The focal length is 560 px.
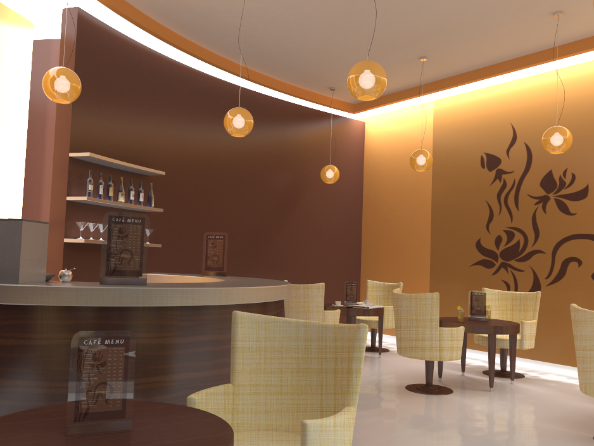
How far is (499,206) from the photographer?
786cm

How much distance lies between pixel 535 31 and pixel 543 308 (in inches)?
134

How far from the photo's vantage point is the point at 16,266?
2.93 m

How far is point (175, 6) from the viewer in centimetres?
616

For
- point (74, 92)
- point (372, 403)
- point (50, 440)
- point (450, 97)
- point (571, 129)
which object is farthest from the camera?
point (450, 97)

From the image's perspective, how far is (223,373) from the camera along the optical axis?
334cm

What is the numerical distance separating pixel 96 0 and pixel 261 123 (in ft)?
10.6

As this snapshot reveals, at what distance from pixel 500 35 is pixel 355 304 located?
12.6 feet

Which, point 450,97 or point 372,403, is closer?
point 372,403

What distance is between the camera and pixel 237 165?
8.17 metres

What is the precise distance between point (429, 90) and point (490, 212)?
2.03m

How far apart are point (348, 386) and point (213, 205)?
570 cm

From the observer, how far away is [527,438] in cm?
423

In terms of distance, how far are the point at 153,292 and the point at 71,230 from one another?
3.12 m

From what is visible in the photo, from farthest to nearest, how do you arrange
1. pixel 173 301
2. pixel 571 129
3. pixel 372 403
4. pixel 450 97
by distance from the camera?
1. pixel 450 97
2. pixel 571 129
3. pixel 372 403
4. pixel 173 301

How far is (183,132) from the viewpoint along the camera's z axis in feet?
24.2

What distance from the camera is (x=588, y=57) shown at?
690 centimetres

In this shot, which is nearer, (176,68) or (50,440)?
(50,440)

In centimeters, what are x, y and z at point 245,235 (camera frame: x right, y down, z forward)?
(-76, 18, 827)

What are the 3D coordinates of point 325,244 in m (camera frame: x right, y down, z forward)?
(0.48, 0.36, 9.42)

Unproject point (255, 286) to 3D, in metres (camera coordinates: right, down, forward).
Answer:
(-0.26, 0.40, 3.54)

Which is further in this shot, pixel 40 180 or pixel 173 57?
pixel 173 57

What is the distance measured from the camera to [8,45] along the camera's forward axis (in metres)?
5.86
